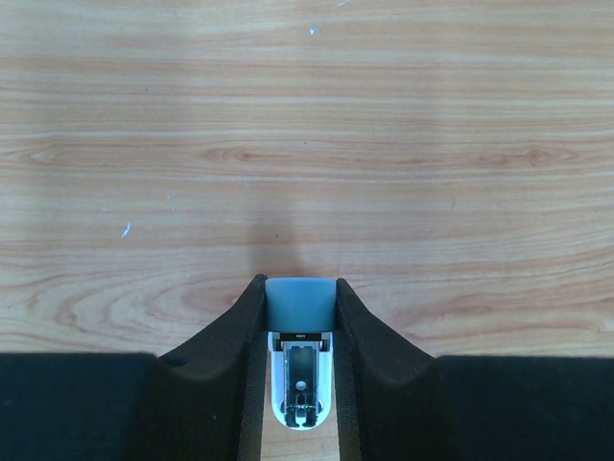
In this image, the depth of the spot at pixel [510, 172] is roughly 20.9 cm.
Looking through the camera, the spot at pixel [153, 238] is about 18.7 cm away.
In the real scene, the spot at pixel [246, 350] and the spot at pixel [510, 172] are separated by 17.9 cm, point to point.
